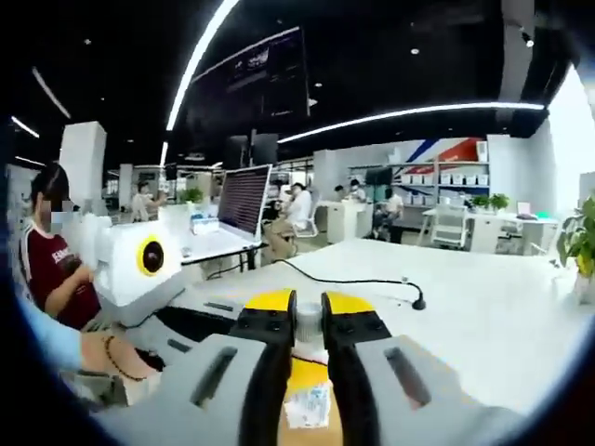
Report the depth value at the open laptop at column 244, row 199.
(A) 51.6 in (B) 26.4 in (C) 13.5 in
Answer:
B
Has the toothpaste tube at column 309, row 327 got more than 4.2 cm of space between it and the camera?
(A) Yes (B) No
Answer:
A
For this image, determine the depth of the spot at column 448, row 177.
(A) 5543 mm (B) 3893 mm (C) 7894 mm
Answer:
B
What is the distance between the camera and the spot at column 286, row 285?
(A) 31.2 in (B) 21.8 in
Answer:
B
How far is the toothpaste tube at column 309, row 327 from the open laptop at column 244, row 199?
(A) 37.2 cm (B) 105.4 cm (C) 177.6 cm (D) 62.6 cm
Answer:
D
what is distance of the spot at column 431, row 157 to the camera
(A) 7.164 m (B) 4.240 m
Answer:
B
